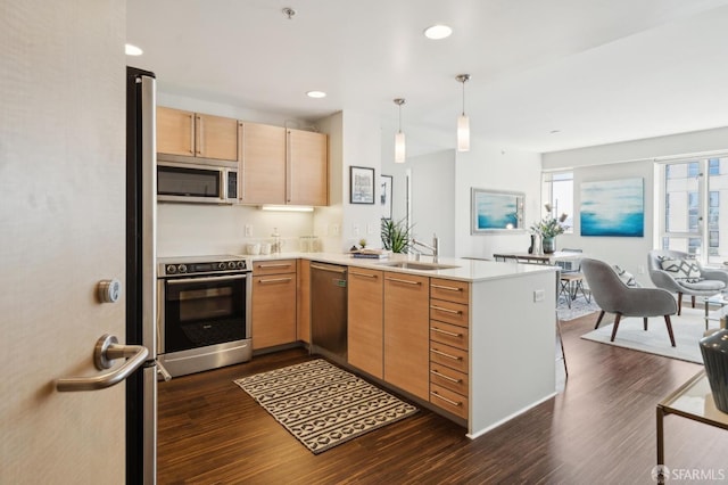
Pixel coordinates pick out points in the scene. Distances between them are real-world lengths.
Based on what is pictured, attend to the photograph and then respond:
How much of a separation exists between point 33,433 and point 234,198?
340cm

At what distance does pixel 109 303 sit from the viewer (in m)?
0.79

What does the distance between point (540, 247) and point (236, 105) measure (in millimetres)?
4954

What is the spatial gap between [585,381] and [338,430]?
205 centimetres

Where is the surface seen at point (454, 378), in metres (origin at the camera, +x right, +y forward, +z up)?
(0.54, 2.37, -0.82)

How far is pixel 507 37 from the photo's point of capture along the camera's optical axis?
258 centimetres

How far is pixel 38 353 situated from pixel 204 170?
10.8 feet

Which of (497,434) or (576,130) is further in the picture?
(576,130)

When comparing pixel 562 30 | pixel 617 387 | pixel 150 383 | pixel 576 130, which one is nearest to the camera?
pixel 150 383

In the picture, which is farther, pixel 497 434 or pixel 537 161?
pixel 537 161

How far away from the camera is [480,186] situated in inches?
257

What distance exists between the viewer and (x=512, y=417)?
2504mm

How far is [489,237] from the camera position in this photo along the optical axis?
670 centimetres

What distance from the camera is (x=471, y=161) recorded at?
20.9ft

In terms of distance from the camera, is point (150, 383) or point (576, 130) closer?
point (150, 383)

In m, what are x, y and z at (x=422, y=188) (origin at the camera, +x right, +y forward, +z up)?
(1.01, 6.81, 0.93)

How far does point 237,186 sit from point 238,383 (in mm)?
1797

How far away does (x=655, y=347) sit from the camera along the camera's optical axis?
3908mm

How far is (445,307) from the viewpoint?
2.42 m

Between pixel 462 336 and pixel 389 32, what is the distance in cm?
196

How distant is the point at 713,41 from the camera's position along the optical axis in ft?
9.77

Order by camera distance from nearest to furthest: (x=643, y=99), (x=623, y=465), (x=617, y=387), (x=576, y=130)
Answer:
(x=623, y=465), (x=617, y=387), (x=643, y=99), (x=576, y=130)

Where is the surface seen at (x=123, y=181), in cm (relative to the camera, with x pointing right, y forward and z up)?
(-52, 85, 13)
